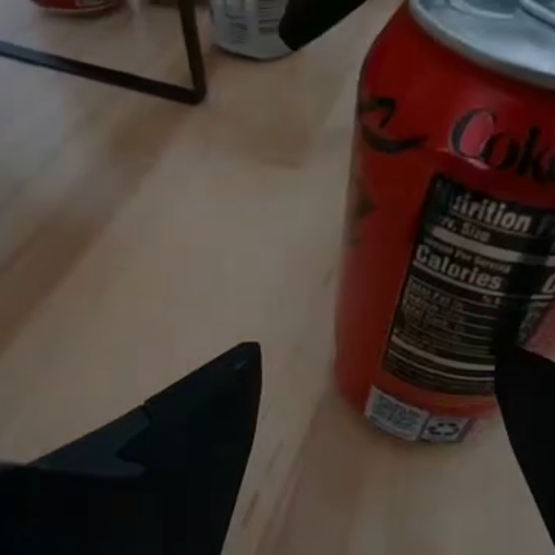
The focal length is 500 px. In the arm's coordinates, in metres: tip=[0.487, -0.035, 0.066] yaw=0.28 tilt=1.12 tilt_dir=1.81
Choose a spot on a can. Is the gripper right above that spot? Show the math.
Can: at (535, 110)
Where the gripper would land: (384, 369)
Gap right in the image ≈ 0.013 m
Gap up in the image ≈ 0.003 m
Image right, in the arm's axes = (cos(yaw), sin(yaw)) = (cos(0.28), sin(0.28)) = (0.961, 0.276)
Image up, in the arm's axes = (-sin(yaw), cos(yaw)) = (-0.276, 0.961)
Move = gap right * image right + gap up * image up = 0.013 * (0.961, 0.276) + 0.003 * (-0.276, 0.961) = (0.012, 0.006) m
Target = tip + move = (0.487, -0.035) + (0.012, 0.006) = (0.499, -0.029) m
Distance to move = sqrt(0.012^2 + 0.006^2) = 0.013 m
Lined up (within 0.02 m)? 0.013 < 0.02, so yes
